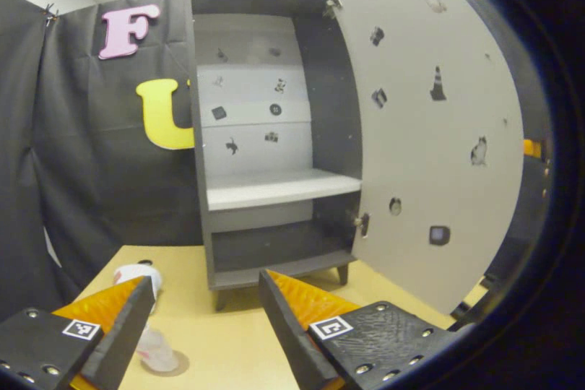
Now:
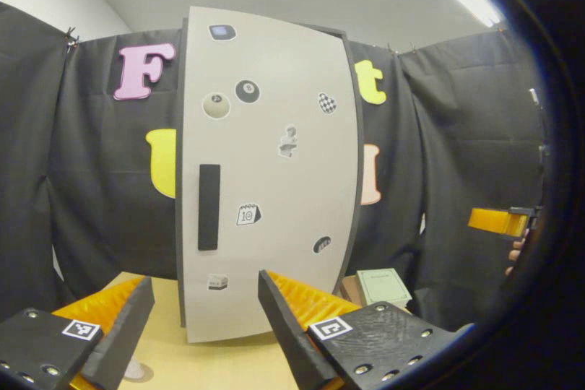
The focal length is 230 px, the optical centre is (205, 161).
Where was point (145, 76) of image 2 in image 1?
[131, 35]
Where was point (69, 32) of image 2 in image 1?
[48, 7]
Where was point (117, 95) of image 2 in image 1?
[102, 55]
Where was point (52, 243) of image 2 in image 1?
[42, 221]
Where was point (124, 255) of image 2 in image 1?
[124, 225]
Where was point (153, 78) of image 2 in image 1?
[139, 35]
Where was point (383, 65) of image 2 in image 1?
hidden
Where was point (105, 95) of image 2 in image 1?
[90, 57]
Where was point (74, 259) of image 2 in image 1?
[68, 237]
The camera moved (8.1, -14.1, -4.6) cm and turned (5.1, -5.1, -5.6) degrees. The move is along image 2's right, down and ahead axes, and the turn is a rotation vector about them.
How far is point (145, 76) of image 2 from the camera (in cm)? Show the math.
Match in image 1: (131, 35)
Lens distortion: too large to triangulate
Estimated depth ≈ 96.6 cm
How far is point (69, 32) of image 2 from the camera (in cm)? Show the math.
Match in image 1: (48, 7)
Lens distortion: too large to triangulate
Estimated depth ≈ 99.4 cm
